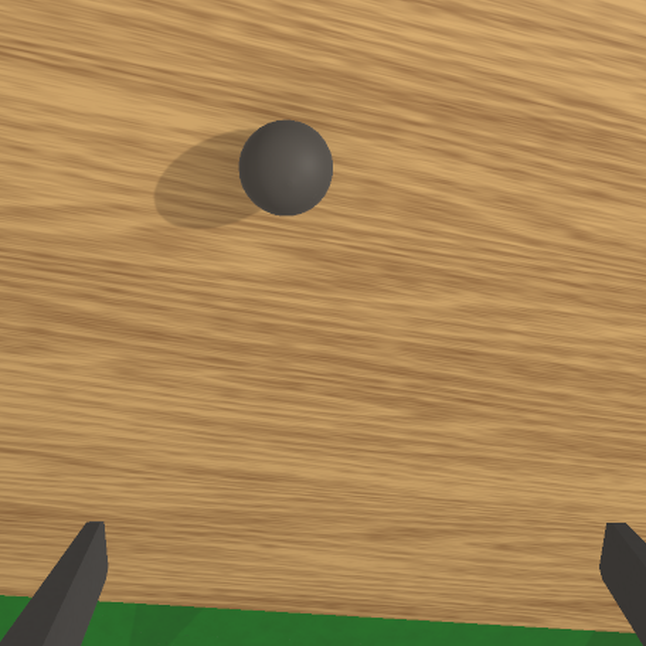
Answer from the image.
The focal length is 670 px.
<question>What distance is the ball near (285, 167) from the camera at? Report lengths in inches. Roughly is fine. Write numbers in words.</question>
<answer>Ten inches</answer>
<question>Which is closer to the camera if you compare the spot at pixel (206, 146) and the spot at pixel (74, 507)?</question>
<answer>The spot at pixel (206, 146)</answer>
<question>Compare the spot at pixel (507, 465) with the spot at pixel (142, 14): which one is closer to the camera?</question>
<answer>The spot at pixel (142, 14)</answer>
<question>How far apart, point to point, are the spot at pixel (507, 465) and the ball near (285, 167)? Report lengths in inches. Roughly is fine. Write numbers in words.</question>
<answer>Ten inches</answer>
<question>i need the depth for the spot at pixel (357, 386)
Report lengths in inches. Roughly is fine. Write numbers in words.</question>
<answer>Fourteen inches</answer>
